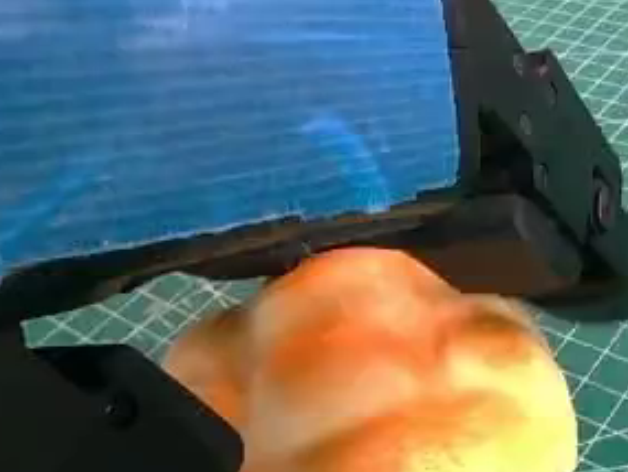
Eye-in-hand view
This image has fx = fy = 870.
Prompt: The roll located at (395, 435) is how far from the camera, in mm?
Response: 127 mm

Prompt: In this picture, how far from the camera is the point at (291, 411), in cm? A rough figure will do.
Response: 13 cm

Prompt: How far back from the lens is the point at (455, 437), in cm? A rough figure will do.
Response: 13 cm

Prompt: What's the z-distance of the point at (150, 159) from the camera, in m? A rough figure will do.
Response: 0.07 m

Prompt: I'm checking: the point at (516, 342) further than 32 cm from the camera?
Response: nope

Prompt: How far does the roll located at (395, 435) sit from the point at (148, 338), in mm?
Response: 108 mm

